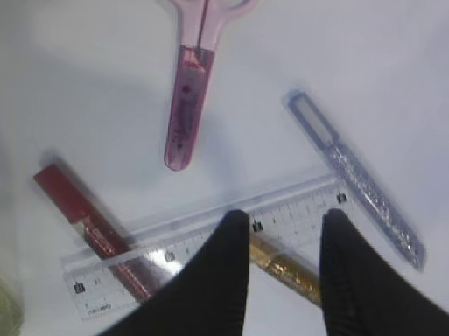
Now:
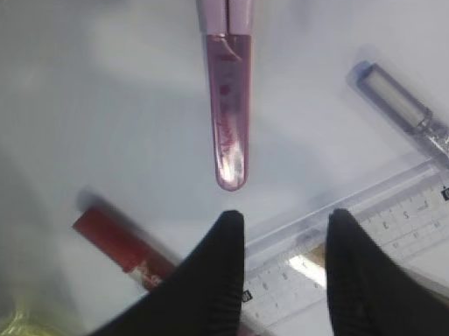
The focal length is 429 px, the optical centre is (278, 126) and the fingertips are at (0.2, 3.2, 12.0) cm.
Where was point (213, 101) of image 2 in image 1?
[174, 96]
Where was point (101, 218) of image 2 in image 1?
[59, 174]
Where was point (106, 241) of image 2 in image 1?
[59, 195]
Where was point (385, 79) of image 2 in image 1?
[309, 105]
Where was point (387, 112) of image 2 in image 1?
[307, 130]
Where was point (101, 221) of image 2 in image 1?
[58, 176]
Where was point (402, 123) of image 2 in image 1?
[316, 140]
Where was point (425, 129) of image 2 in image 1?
[332, 146]
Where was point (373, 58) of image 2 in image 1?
[303, 88]
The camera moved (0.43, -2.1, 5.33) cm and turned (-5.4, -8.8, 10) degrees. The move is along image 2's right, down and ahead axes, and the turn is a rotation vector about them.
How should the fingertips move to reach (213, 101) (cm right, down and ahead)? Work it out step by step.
In image 1: (174, 96)
Lens distortion: small
Corrected for the turn = (174, 96) rotated by (5.4, 8.8, -10) degrees = (234, 69)
Shift in y = 69 - 101 = -32 px
Pixels from centre = 69 - 126 = -57 px
Depth = (focal length * move down - pixels from centre * move ahead) / shift = (429 * (-2.1) - (-57) * 5.33) / (-32) = (-900.9 - (-303.81)) / (-32) = -597.09 / (-32) = 18.7 cm
Right of the camera = (x - centre x) * depth / focal length = (213 - 278) * 18.7 / 429 = -2.8 cm
Down from the camera = (y - centre y) * depth / focal length = (101 - 126) * 18.7 / 429 = -1.1 cm
Offset = (right, down, depth) - fingertips = (-2.8, -1.1, 18.7) - (0.2, 3.2, 12.0) = (-3.0, -4.3, 6.7) cm
If I closed now, would that point be between the fingertips? no
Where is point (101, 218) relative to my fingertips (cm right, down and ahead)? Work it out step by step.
In image 1: (59, 174)
Lens distortion: small
Corrected for the turn = (59, 174) rotated by (5.4, 8.8, -10) degrees = (145, 161)
Shift in y = 161 - 218 = -57 px
Pixels from centre = 161 - 126 = 35 px
Depth = (focal length * move down - pixels from centre * move ahead) / shift = (429 * (-2.1) - 35 * 5.33) / (-57) = (-900.9 - 186.55) / (-57) = -1087.45 / (-57) = 19.1 cm
Right of the camera = (x - centre x) * depth / focal length = (101 - 278) * 19.1 / 429 = -7.9 cm
Down from the camera = (y - centre y) * depth / focal length = (218 - 126) * 19.1 / 429 = 4.1 cm
Offset = (right, down, depth) - fingertips = (-7.9, 4.1, 19.1) - (0.2, 3.2, 12.0) = (-8.1, 0.9, 7.1) cm
If I closed now, would that point be between the fingertips? no
